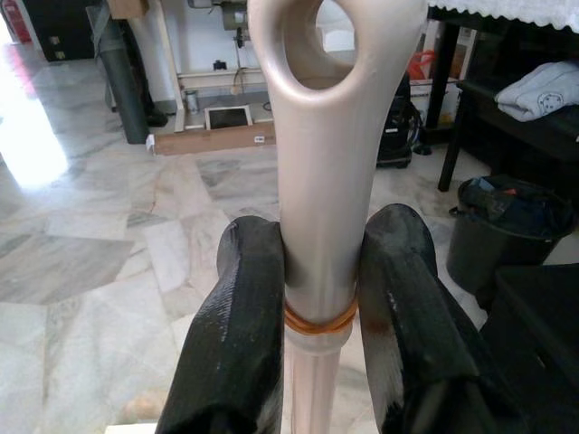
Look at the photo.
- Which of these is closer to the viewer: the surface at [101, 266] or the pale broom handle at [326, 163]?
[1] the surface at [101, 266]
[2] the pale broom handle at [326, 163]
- 2
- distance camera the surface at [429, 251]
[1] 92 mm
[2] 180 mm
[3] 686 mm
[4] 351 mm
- 1
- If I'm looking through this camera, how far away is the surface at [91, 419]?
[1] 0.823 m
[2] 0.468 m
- 1
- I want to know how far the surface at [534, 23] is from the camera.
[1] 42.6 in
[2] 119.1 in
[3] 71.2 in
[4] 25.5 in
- 1
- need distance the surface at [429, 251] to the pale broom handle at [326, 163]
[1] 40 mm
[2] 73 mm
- 1
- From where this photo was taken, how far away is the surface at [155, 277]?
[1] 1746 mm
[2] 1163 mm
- 2
